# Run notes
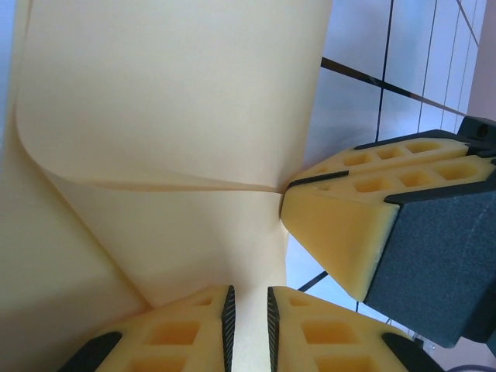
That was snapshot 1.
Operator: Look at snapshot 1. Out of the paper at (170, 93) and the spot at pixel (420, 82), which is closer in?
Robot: paper at (170, 93)
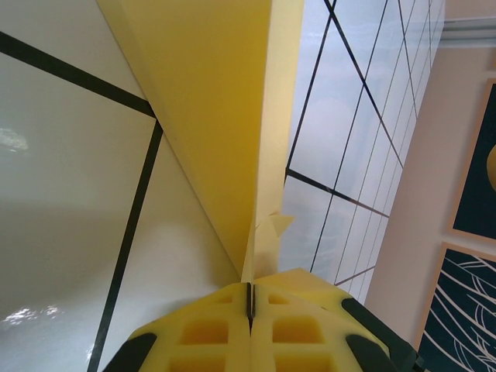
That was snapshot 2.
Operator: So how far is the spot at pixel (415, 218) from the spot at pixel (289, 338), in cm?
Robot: 67.8
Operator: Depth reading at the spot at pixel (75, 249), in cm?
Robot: 8.7
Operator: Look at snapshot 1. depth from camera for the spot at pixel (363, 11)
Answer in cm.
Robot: 14.5
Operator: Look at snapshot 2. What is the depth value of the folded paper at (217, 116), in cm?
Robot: 12.0
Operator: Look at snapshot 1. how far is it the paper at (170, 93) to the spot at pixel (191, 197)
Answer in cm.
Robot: 2.8
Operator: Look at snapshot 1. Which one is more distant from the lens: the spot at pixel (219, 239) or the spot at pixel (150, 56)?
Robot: spot at pixel (219, 239)
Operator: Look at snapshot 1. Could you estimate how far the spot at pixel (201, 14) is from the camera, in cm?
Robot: 7.7
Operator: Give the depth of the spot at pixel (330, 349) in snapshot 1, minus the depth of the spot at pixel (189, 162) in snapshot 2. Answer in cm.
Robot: -5.7
